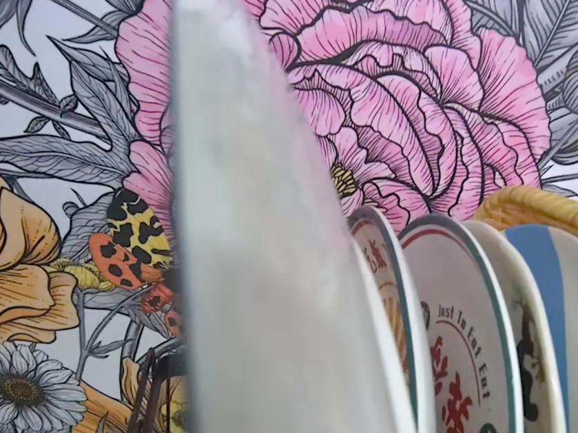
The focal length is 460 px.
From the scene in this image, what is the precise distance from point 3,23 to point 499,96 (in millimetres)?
341

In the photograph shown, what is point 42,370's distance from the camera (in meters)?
0.529

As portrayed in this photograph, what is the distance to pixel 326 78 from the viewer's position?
1.189ft

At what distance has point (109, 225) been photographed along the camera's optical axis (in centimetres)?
44.4

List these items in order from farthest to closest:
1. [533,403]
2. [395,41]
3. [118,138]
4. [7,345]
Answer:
[7,345], [118,138], [395,41], [533,403]

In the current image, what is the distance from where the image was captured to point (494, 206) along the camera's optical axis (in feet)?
0.889

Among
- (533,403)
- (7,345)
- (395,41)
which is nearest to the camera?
(533,403)

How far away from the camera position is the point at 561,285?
0.193 m

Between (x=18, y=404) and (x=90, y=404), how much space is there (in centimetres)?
7.5

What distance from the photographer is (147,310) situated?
0.474 meters

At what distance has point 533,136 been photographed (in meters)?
0.343

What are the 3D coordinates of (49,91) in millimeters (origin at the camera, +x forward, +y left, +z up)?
(407, 161, 77)

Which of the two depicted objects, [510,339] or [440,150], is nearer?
[510,339]

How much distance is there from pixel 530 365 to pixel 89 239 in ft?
1.297

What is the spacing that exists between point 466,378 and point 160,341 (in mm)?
373

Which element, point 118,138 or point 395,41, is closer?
point 395,41

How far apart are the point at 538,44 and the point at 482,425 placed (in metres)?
0.271

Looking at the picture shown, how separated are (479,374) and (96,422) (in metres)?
0.504

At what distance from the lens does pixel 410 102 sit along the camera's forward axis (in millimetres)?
355

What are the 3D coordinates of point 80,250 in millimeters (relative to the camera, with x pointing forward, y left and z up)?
(459, 171, -33)

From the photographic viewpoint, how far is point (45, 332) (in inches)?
19.94

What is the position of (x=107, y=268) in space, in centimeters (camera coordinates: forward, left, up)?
(46.3, 15.4, -4.9)

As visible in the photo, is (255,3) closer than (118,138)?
Yes
